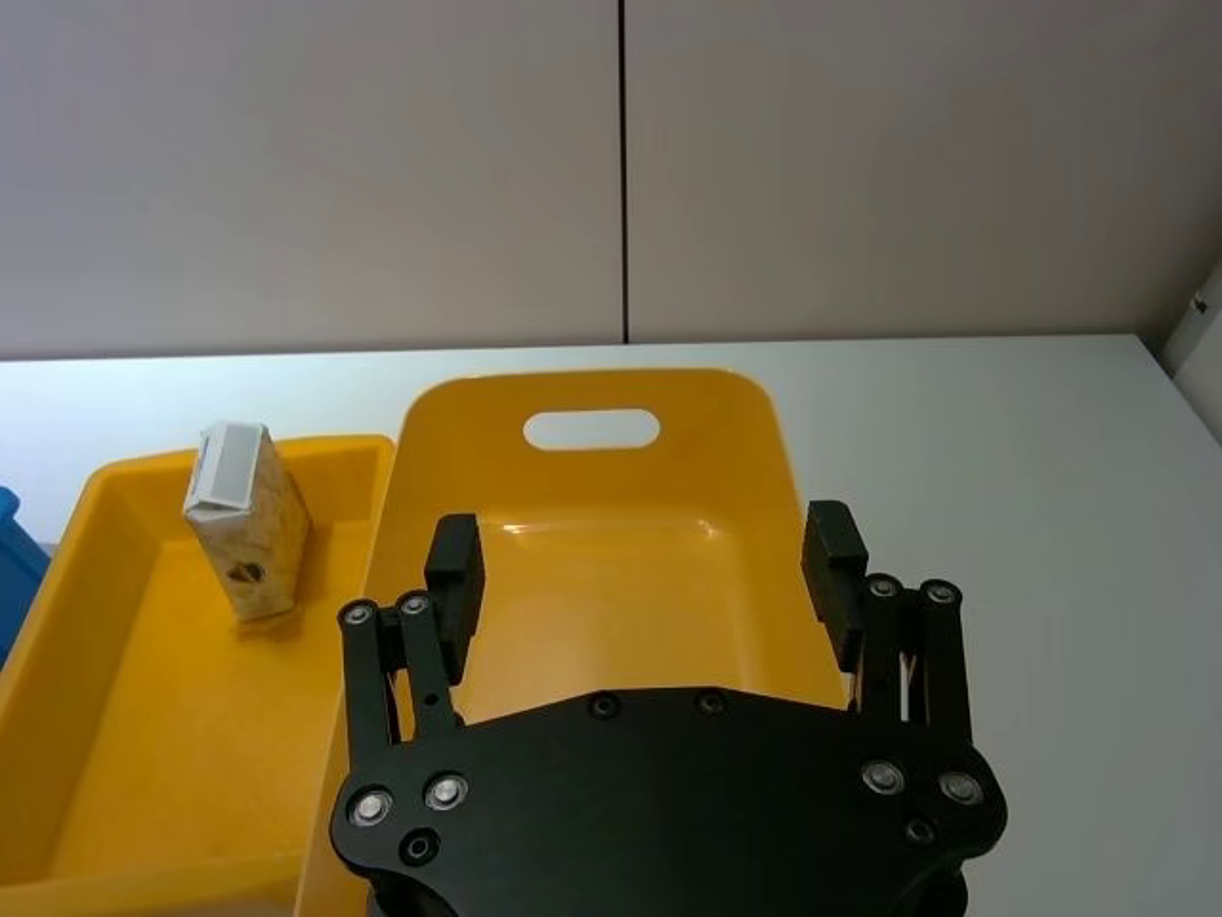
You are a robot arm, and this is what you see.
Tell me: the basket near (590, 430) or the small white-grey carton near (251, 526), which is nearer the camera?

The small white-grey carton.

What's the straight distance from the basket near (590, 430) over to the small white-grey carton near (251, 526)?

Approx. 0.253 meters.

